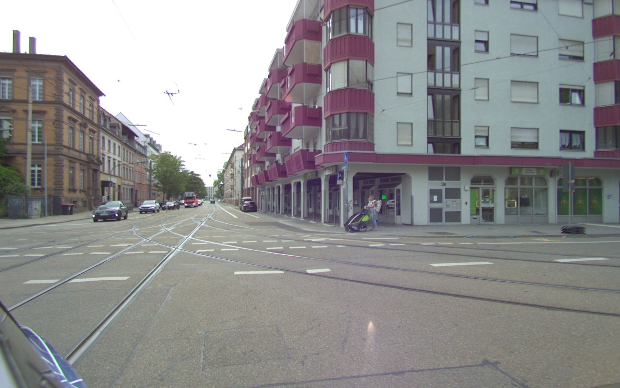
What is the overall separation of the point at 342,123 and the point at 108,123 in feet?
147

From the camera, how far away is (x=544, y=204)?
20.1 meters

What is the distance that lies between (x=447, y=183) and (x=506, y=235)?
5.79 m

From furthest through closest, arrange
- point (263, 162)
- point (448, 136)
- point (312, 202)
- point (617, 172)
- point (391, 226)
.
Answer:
point (263, 162), point (312, 202), point (617, 172), point (448, 136), point (391, 226)

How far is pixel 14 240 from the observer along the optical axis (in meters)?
11.3

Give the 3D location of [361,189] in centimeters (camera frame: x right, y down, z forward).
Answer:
(412, -23, 2363)

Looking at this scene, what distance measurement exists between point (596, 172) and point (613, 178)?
1.20 meters

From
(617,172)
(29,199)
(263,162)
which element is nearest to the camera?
(617,172)

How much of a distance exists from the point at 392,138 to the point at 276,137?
13.1 meters

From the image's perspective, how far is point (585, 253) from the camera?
342 inches

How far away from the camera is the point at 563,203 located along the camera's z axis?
65.1 ft

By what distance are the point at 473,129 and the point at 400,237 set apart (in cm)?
1050

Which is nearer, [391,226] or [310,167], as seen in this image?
[391,226]

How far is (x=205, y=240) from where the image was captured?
37.8ft

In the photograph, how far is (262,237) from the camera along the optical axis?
39.3ft

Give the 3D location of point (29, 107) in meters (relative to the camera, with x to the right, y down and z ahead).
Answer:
(-27.30, -8.21, 31.91)

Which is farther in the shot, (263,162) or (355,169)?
(263,162)

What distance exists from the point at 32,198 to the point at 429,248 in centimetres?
3169

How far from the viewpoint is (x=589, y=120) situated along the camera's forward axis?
66.3 feet

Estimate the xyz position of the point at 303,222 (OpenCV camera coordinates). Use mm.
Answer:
(-108, 1942, 21872)

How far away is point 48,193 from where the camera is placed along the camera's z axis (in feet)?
105

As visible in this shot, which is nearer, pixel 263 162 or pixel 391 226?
pixel 391 226

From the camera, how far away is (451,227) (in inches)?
641
